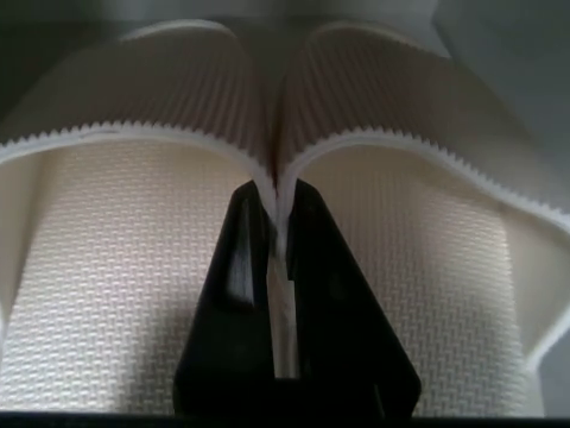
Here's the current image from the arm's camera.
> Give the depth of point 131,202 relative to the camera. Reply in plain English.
The depth is 20.3 cm.
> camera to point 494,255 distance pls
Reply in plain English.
It's roughly 21.7 cm from the lens.
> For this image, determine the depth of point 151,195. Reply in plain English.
20.1 cm from the camera.
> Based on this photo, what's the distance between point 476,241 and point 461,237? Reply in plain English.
Around 0.8 cm, point to point.
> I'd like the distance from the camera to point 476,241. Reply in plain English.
That's 21.6 cm.
